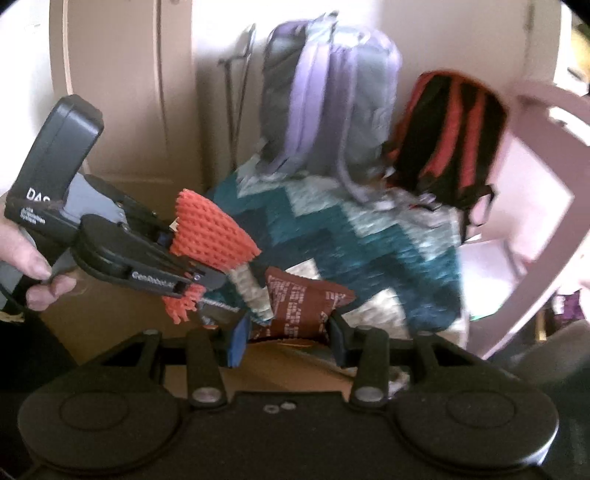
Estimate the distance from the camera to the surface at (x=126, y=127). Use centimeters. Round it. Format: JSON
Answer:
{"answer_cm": 87}
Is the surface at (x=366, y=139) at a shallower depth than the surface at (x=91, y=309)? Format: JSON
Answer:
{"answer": true}
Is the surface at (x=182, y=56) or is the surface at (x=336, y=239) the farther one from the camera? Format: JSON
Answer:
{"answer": "surface at (x=182, y=56)"}
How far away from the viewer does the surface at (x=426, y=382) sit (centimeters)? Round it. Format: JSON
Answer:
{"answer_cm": 6}
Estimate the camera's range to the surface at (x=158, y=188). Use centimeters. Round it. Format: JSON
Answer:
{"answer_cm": 105}
